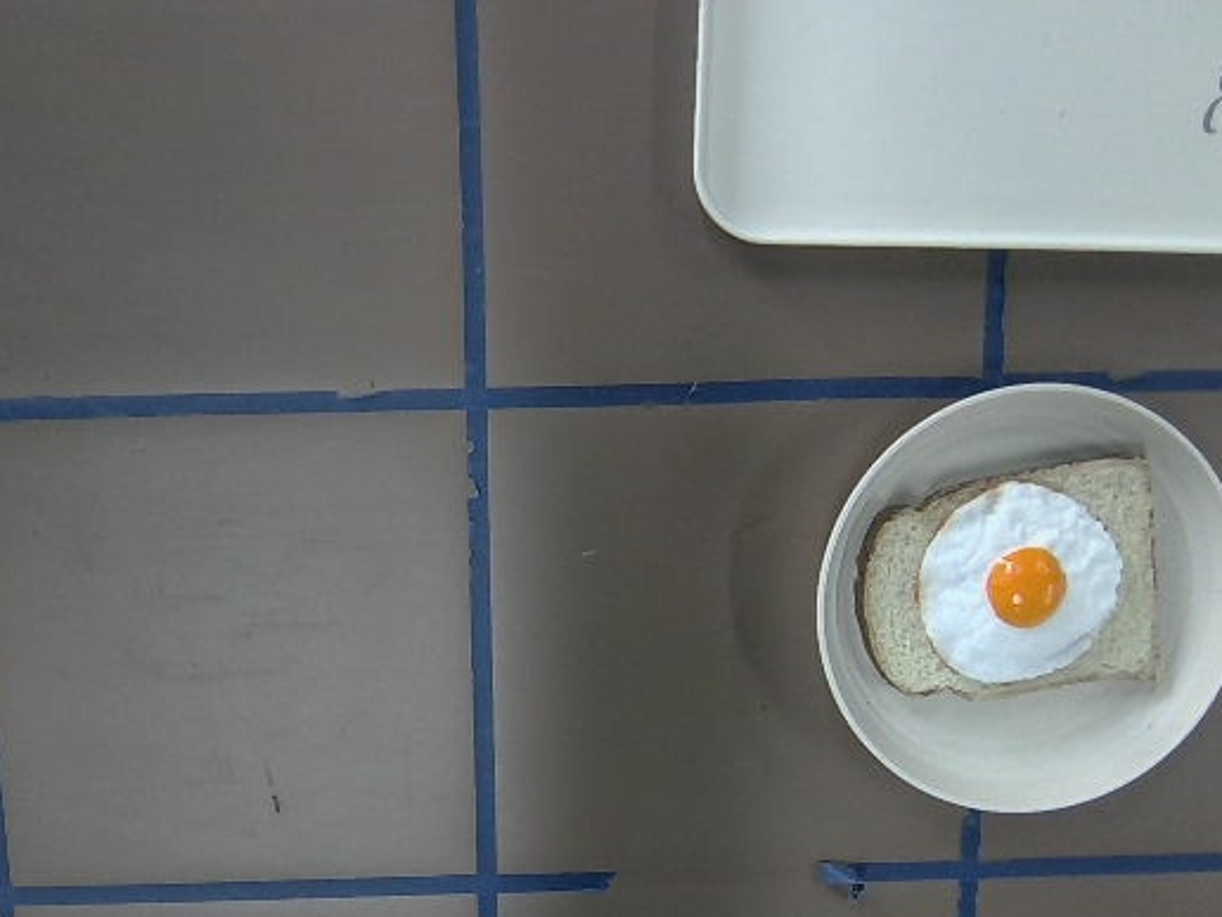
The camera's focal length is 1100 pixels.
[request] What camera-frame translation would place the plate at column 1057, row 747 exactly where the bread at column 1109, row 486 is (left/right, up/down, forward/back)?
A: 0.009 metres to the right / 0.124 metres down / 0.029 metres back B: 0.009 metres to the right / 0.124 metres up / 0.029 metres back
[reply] B
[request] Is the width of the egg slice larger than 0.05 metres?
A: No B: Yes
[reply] B
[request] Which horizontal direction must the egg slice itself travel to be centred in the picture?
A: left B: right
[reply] A
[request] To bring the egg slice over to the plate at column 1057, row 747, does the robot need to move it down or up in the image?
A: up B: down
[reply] B
